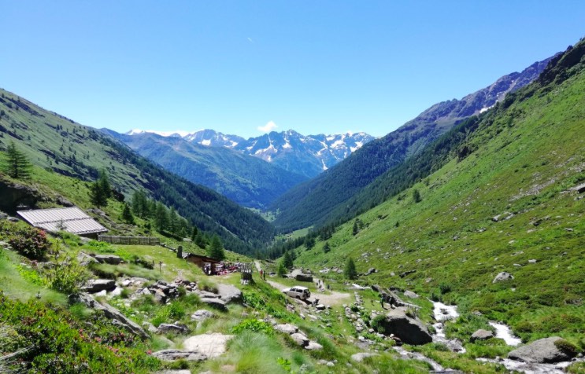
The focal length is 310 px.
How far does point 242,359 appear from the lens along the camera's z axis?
9.01m

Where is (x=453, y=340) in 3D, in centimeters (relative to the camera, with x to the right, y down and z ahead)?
(1491, 1422, 2847)

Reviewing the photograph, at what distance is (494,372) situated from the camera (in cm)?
1953

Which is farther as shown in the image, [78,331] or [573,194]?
[573,194]

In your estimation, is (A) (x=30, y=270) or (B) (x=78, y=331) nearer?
(B) (x=78, y=331)

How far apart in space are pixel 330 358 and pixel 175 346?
6632mm

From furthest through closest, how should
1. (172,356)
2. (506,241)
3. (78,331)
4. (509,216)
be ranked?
(509,216) > (506,241) > (172,356) > (78,331)

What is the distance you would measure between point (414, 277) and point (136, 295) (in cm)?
5507

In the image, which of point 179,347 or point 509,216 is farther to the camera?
point 509,216

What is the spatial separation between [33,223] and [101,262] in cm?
2553

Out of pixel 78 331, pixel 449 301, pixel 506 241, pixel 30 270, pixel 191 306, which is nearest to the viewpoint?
pixel 78 331

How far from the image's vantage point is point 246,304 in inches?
794

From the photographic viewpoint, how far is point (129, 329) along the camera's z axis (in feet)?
34.5

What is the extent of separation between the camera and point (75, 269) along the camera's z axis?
12641mm

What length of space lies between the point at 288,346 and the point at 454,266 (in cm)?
5101

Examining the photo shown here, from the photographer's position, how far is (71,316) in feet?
29.3

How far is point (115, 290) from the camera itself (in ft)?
54.5

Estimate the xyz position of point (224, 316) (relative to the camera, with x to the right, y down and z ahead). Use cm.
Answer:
(-337, 645, 1534)

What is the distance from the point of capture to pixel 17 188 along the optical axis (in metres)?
51.9

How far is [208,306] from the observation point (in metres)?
16.3

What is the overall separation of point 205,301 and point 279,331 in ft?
15.7

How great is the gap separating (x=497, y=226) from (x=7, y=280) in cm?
7261

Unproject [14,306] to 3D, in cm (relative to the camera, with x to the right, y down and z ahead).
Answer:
(-660, 283, 732)
